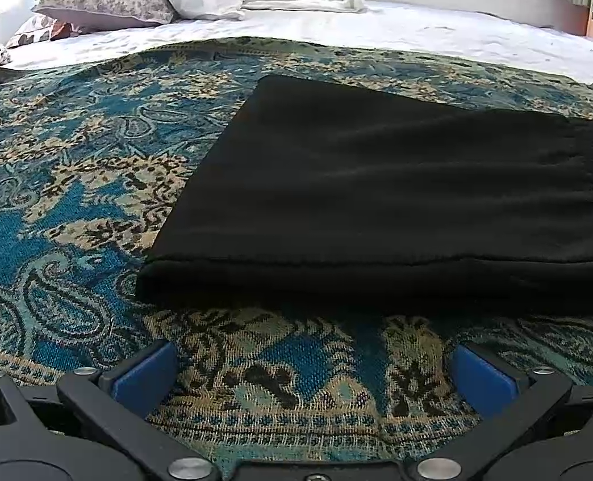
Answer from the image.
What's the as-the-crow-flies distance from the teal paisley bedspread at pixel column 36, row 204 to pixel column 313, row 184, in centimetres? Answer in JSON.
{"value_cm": 18.4}
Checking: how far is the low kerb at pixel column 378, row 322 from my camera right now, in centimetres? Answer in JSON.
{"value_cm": null}
